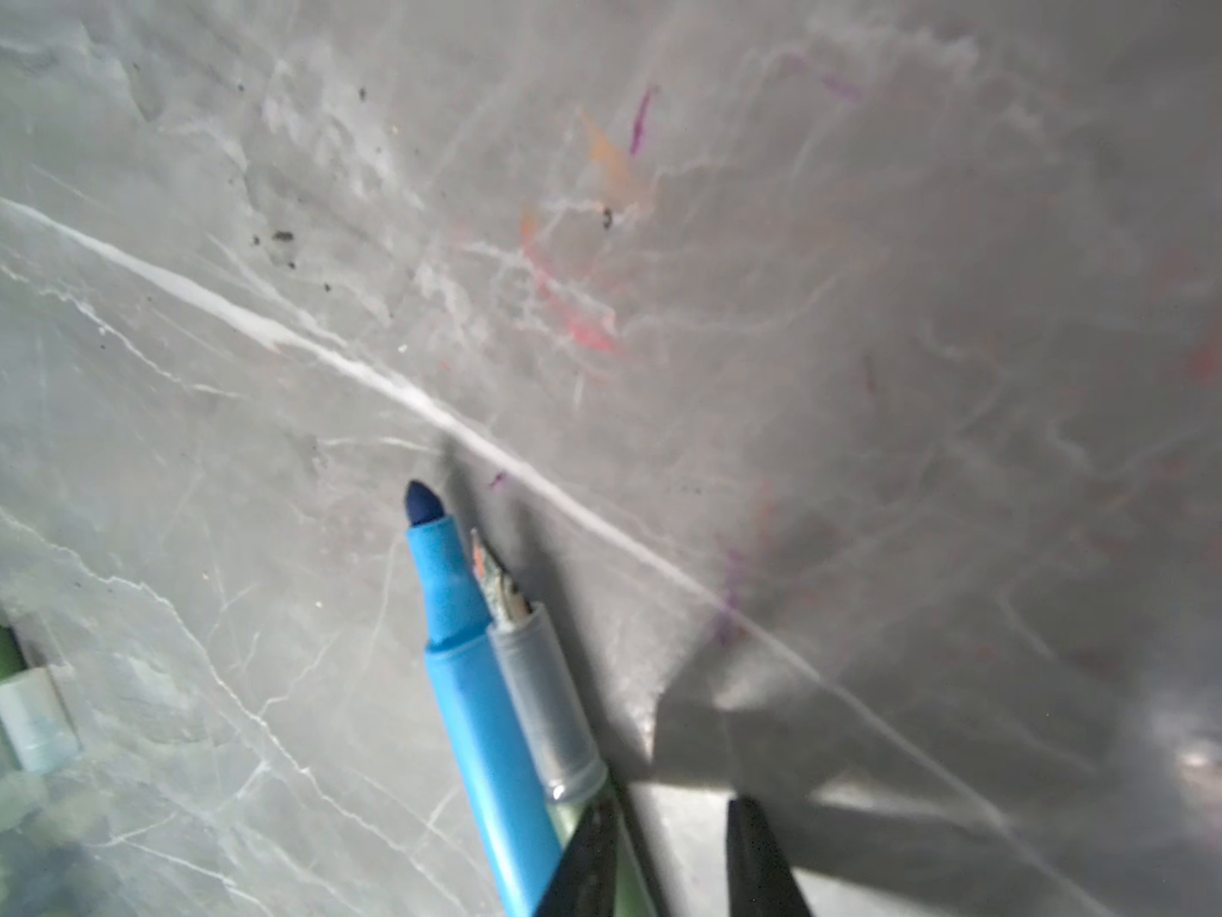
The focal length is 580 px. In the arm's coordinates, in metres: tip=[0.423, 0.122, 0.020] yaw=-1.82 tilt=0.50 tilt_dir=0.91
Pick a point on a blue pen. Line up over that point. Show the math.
Blue pen: pixel (471, 694)
Spot straight below the gripper: (679, 798)
Gap right in the picture: about -0.031 m
Gap up in the picture: about 0.018 m
Picture right, in the arm's axes = (cos(yaw), sin(yaw)) = (cos(-1.82), sin(-1.82)) = (-0.247, -0.969)
Picture up, in the arm's axes = (-sin(yaw), cos(yaw)) = (0.969, -0.247)
Move = gap right * picture right + gap up * picture up = -0.031 * (-0.247, -0.969) + 0.018 * (0.969, -0.247) = (0.025, 0.026) m
Target = tip + move = (0.423, 0.122) + (0.025, 0.026) = (0.448, 0.148) m
Distance to move = sqrt(0.025^2 + 0.026^2) = 0.036 m
Already lined up (within 0.02 m)? 0.036 >= 0.02, so no
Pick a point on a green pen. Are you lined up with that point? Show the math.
Green pen: pixel (569, 762)
Spot straight below the gripper: (679, 798)
Gap right in the picture: about -0.016 m
Gap up in the picture: about 0.007 m
Picture right, in the arm's axes = (cos(yaw), sin(yaw)) = (cos(-1.82), sin(-1.82)) = (-0.247, -0.969)
Picture up, in the arm's axes = (-sin(yaw), cos(yaw)) = (0.969, -0.247)
Move = gap right * picture right + gap up * picture up = -0.016 * (-0.247, -0.969) + 0.007 * (0.969, -0.247) = (0.011, 0.014) m
Target = tip + move = (0.423, 0.122) + (0.011, 0.014) = (0.434, 0.136) m
Distance to move = sqrt(0.011^2 + 0.014^2) = 0.018 m
Lined up (within 0.02 m)? 0.018 < 0.02, so yes
